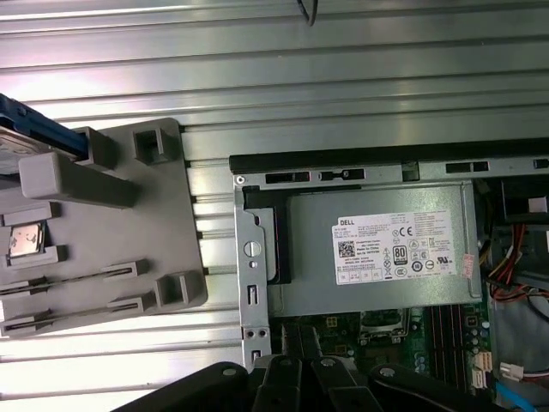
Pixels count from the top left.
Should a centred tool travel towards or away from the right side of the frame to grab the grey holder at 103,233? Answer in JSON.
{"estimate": "away from"}
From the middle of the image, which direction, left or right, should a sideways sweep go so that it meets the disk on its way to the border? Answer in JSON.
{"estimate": "left"}
